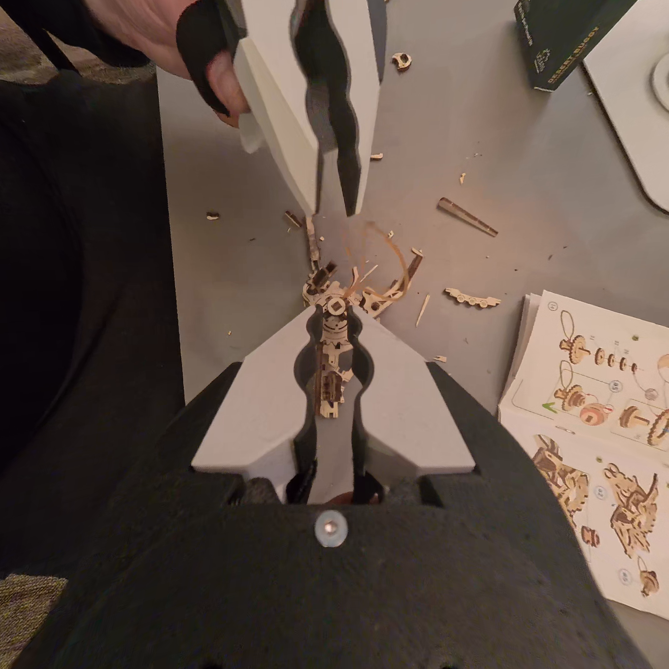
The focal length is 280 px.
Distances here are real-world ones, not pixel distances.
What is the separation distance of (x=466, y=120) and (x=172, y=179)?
0.26 m

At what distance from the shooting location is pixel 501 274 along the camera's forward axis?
219 millimetres

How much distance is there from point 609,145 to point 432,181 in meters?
0.16

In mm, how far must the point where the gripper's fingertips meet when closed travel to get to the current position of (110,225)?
215

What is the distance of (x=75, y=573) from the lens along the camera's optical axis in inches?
1.86

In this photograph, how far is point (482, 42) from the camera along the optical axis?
267 mm

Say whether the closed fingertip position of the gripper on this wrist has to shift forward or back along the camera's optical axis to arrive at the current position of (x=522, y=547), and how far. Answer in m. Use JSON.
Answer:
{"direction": "back", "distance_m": 0.102}

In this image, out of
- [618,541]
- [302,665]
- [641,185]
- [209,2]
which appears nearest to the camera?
[302,665]

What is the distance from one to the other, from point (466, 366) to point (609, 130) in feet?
0.82

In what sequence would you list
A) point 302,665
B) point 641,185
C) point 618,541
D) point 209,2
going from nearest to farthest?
point 302,665 < point 209,2 < point 618,541 < point 641,185

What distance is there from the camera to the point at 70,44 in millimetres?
176

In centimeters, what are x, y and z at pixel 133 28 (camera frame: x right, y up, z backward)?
(-10.6, 16.2, -14.8)

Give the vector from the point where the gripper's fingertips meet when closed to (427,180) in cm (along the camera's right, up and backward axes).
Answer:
(7.9, 11.6, -8.6)

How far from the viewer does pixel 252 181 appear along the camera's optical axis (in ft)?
0.79

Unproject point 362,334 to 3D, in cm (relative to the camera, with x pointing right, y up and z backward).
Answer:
(1.1, 0.0, -10.8)

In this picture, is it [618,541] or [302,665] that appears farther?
[618,541]

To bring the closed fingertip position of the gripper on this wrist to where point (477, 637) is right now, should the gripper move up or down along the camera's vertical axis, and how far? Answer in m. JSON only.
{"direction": "down", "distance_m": 0.056}

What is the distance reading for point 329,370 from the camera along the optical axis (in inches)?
6.51

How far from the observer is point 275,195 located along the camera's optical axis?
238 millimetres

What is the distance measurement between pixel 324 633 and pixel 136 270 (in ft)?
0.86

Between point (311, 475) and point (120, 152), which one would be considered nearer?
point (311, 475)

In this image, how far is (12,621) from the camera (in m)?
0.76

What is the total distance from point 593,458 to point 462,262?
158mm

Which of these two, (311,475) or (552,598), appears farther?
(311,475)

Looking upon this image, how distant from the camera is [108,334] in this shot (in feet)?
0.71

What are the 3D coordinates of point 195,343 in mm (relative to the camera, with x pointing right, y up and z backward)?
(-105, -6, -212)

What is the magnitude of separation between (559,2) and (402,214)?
0.673 ft
